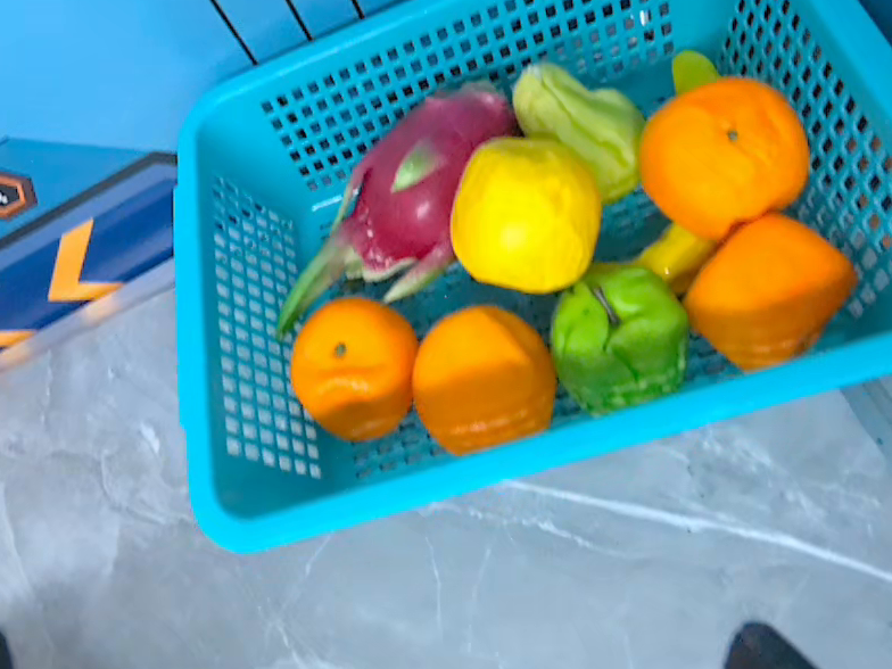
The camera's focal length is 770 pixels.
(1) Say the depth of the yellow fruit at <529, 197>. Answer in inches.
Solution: About 14.3 inches.
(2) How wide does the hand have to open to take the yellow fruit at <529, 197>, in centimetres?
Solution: About 7.0 centimetres.
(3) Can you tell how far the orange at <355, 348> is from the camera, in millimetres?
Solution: About 419 millimetres.
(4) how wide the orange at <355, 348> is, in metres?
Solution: About 0.067 metres.
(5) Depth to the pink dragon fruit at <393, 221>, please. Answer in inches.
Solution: About 16.9 inches.
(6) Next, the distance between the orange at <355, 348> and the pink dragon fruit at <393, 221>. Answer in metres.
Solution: About 0.070 metres.
